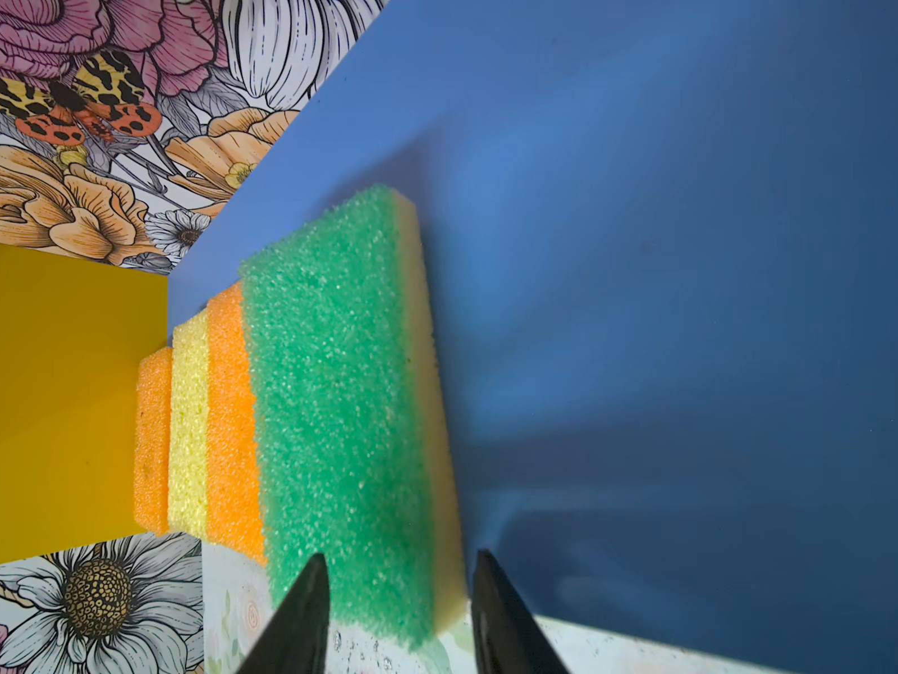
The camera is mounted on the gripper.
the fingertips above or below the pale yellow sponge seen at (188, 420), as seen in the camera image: below
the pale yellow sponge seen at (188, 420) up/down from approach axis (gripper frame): down 5 centimeters
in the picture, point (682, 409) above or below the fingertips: above
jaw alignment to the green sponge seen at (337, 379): left 2 centimeters, up 3 centimeters
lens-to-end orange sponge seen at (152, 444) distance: 26 centimeters
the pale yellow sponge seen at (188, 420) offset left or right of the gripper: left 13 centimeters
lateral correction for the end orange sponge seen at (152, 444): left
